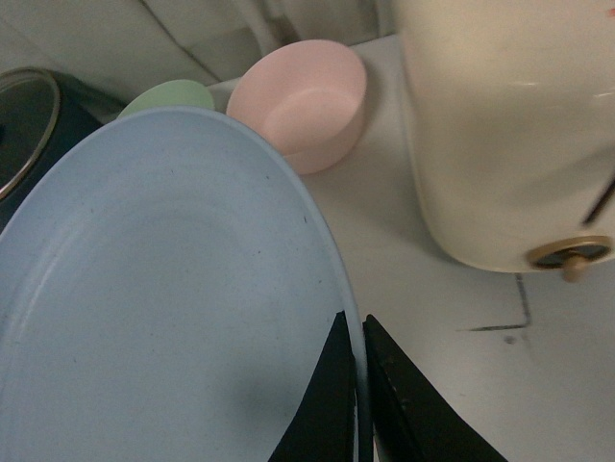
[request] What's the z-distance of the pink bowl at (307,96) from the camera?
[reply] 35.6 centimeters.
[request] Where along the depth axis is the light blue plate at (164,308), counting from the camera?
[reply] 14.5 centimeters.
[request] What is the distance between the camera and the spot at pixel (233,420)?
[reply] 12.0 centimeters.
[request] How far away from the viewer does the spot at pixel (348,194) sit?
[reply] 30.6 centimeters.
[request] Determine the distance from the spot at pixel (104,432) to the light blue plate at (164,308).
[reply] 5.1 centimeters.
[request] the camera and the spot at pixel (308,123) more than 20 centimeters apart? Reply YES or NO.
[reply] YES.
